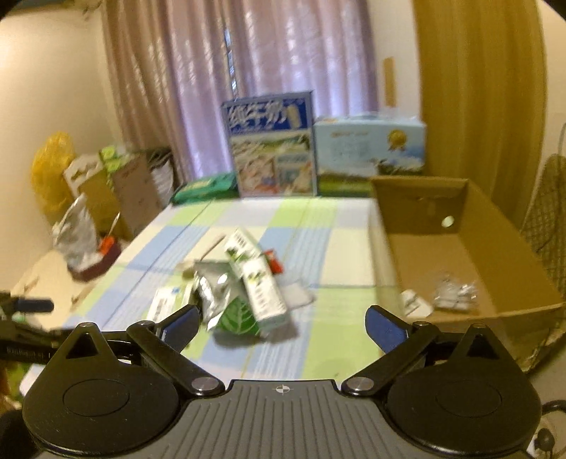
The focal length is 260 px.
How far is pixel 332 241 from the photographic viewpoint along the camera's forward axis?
533 mm

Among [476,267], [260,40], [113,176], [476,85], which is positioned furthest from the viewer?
[260,40]

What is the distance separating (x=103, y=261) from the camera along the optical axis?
98.9cm

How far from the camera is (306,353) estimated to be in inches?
13.14

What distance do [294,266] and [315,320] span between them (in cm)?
13.3

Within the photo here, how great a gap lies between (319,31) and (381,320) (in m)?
1.597

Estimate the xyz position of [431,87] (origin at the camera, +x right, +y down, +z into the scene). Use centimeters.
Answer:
(41.8, -44.0, 55.6)

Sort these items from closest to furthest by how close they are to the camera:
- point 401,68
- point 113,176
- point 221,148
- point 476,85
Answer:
point 476,85, point 401,68, point 113,176, point 221,148

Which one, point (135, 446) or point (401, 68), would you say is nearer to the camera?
point (135, 446)

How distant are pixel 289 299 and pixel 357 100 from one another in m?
1.322

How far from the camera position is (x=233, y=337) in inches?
14.50

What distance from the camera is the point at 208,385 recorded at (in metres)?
0.057

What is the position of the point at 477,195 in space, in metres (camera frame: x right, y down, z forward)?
(0.360, -0.090, 0.385)

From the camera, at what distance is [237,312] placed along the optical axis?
0.365 m

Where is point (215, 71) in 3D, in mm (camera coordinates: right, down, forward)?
(-405, -1051, 1329)

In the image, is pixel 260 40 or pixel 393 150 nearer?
pixel 393 150

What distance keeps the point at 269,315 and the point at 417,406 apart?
0.293 metres

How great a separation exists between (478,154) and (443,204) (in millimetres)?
396

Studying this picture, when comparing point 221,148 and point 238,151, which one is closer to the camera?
point 238,151

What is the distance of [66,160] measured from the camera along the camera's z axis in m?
1.126

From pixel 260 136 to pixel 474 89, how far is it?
0.645 metres

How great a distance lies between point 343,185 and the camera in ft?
2.146

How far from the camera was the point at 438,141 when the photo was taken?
25.19 inches
